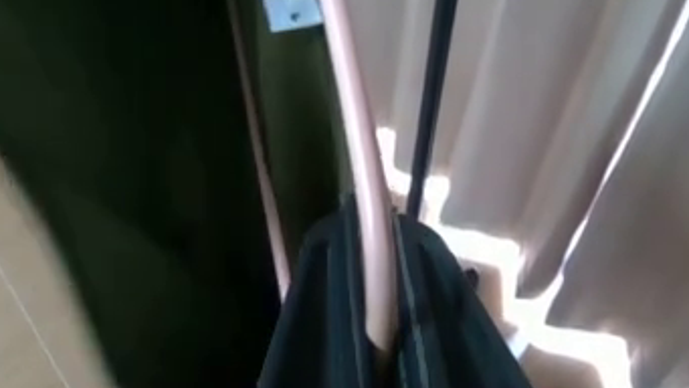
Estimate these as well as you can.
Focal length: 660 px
Query: From where the camera sits, does pixel (574, 168) lie nearer than pixel (611, 49)? Format: JSON
Result: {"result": false}
Query: Depth to pixel (544, 348), please. Measure in centimetres. Round it. Format: JSON
Result: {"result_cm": 114}
Query: Pixel (31, 372) — depth (centimetres)? Round it. Format: JSON
Result: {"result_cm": 117}
Query: Tell me the distance between pixel (546, 132) and pixel (673, 227). Measure in centimetres. Round it. Format: JSON
Result: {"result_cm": 21}
Query: Pick the nearer of pixel (546, 132) and pixel (588, 13). Format: JSON
Result: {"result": "pixel (588, 13)"}
